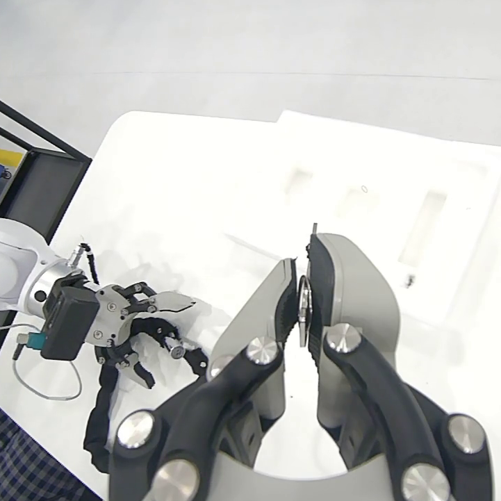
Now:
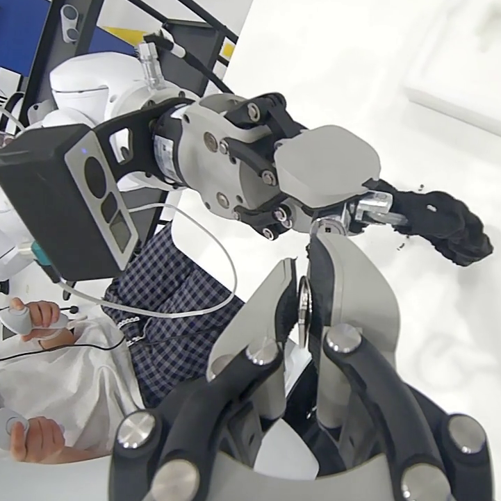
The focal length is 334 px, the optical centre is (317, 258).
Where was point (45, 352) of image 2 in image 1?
out of view
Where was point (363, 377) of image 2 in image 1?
on the gripper
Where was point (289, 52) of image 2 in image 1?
[130, 194]
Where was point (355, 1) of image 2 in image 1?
[189, 154]
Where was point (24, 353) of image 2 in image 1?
out of view
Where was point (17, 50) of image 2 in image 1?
out of view
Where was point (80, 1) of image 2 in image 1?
out of view
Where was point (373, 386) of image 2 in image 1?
on the gripper
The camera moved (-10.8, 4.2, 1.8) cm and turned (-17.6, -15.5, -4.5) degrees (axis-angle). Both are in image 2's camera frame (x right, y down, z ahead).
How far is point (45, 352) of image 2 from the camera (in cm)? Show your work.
Same point in image 1: out of view, so can't triangulate
Estimated depth ~ 72.1 cm
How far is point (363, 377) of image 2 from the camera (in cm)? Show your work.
Same point in image 1: it moves with the camera, so can't triangulate
Estimated depth ~ 7.3 cm
